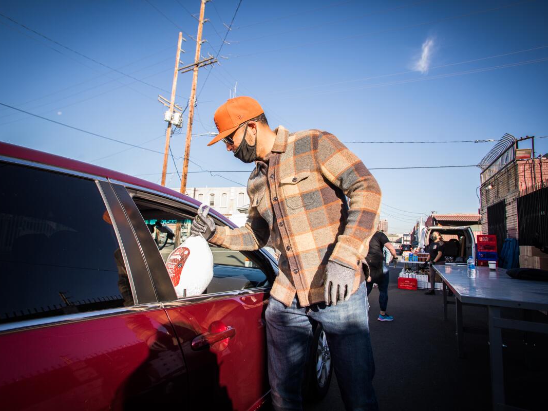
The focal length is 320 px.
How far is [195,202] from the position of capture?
2031mm

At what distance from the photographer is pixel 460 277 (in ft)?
14.6

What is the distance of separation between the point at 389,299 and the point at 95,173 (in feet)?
28.8

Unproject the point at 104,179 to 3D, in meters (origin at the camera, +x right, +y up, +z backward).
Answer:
(-0.74, 0.11, -1.37)

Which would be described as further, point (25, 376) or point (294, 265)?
point (294, 265)

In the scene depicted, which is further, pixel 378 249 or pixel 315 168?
pixel 378 249

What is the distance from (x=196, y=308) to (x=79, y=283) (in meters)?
0.52

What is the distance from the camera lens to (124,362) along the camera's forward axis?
102 cm

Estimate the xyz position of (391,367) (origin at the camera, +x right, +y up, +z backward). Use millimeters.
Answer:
(1425, -1970, -3918)

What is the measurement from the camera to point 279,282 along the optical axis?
5.74 ft

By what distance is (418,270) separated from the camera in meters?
13.8

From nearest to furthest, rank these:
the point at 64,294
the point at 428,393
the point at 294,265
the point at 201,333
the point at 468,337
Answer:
the point at 64,294
the point at 201,333
the point at 294,265
the point at 428,393
the point at 468,337

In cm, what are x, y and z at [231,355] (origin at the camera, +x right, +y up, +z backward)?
(-21, -75, -158)

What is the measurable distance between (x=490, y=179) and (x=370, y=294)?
8.72 meters

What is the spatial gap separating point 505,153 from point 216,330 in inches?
572

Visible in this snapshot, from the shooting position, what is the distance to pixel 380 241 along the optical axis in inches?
249

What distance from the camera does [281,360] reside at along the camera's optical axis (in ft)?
5.57

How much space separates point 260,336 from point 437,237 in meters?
10.5

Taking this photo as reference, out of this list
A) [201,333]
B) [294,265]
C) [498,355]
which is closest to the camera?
[201,333]

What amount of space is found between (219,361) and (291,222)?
0.75 meters

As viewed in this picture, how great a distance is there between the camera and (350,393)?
1518mm

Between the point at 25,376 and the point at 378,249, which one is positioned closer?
the point at 25,376

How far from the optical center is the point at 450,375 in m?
3.64
